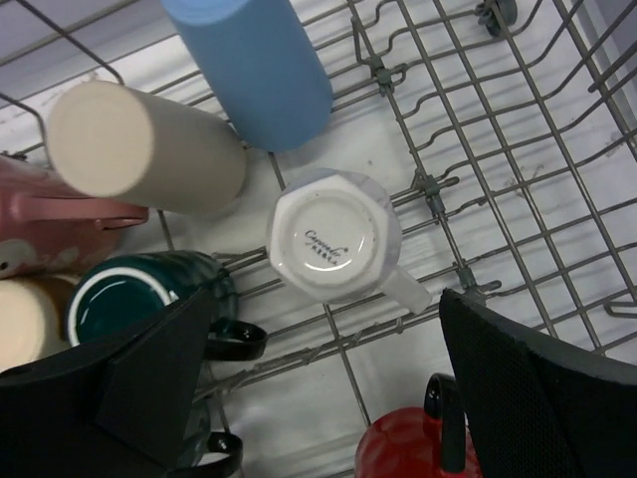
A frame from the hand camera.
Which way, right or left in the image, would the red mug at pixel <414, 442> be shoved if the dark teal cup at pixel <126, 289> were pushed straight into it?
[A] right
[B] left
[A] right
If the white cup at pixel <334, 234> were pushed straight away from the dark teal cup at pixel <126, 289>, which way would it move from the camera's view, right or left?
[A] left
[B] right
[B] right
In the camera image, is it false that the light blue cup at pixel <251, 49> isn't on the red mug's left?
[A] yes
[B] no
[A] yes
